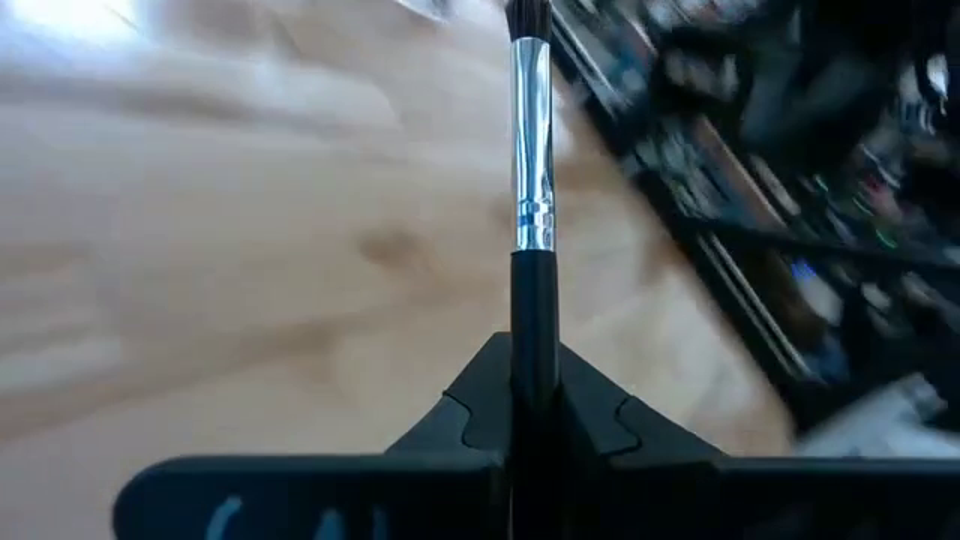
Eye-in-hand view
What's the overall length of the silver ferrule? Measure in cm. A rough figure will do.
4 cm

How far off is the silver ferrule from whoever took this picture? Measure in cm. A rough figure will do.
9 cm

